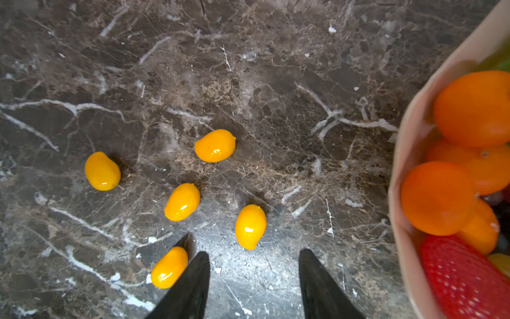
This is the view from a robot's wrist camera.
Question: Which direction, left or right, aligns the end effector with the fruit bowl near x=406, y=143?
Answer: Right

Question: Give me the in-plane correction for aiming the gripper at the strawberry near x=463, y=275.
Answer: 0.125 meters right / 0.018 meters down

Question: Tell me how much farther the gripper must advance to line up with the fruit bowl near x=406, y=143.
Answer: Approx. 0.038 meters

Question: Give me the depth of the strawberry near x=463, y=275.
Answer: Approx. 0.105 meters

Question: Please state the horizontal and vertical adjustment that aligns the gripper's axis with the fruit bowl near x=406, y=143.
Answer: 0.094 meters right / 0.046 meters up

